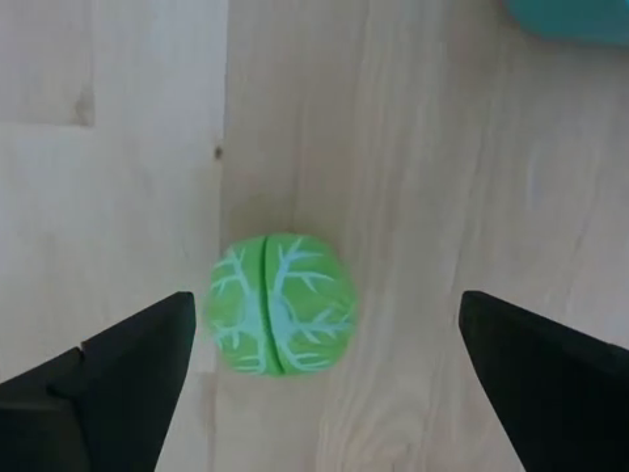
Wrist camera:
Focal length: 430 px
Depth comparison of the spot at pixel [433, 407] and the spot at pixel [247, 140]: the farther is the spot at pixel [433, 407].
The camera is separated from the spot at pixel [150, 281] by 16 cm.
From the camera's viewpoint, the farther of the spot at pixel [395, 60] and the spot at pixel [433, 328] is the spot at pixel [433, 328].
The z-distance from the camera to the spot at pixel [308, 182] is 15 cm.
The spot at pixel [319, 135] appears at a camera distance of 15 cm.
